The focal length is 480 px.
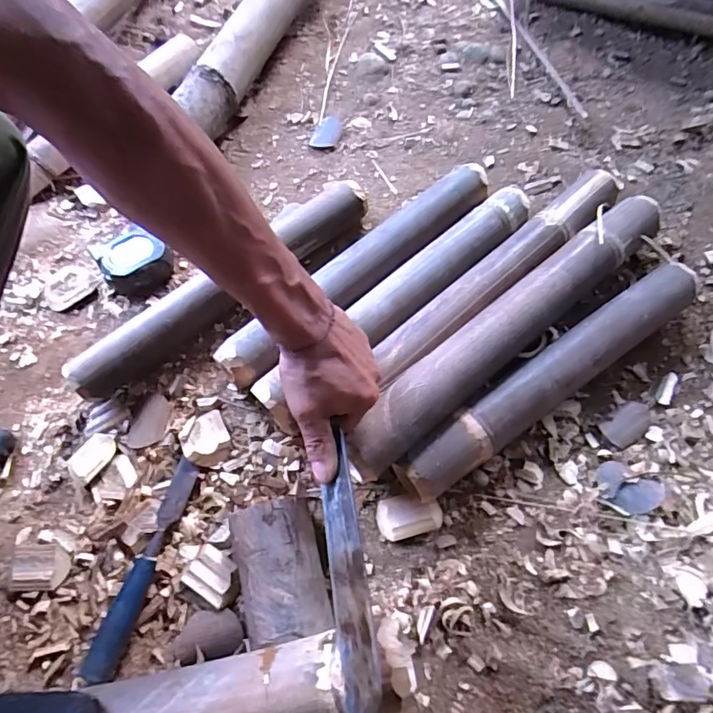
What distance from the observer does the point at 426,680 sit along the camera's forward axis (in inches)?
16.48

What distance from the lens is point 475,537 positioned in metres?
0.46

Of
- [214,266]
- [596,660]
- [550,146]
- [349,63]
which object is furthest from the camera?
[349,63]

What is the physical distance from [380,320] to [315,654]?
0.31m

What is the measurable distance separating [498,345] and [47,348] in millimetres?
521

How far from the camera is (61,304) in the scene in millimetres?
597

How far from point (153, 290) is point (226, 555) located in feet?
1.10

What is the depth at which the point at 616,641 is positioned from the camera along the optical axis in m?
0.42

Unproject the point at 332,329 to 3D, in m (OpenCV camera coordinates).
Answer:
(-0.019, -0.021, 0.369)

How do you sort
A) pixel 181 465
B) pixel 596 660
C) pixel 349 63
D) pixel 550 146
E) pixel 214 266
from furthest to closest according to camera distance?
pixel 349 63 > pixel 550 146 > pixel 181 465 > pixel 596 660 > pixel 214 266

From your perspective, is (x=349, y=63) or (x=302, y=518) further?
(x=349, y=63)

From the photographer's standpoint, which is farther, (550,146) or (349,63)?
(349,63)

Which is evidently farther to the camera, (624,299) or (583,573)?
(624,299)

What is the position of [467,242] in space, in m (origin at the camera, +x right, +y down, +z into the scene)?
(0.127, -0.131, 0.553)

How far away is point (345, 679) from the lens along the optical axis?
329 mm

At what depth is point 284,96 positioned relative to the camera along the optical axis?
0.75 m

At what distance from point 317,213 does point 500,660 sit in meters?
0.50

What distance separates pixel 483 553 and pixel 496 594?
36 mm

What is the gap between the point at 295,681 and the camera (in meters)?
0.34

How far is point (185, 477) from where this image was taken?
495 mm

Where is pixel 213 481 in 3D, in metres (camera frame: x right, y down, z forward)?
(-0.147, 0.129, 0.493)

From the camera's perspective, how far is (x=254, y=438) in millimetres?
511

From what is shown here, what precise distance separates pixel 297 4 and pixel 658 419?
2.704 ft
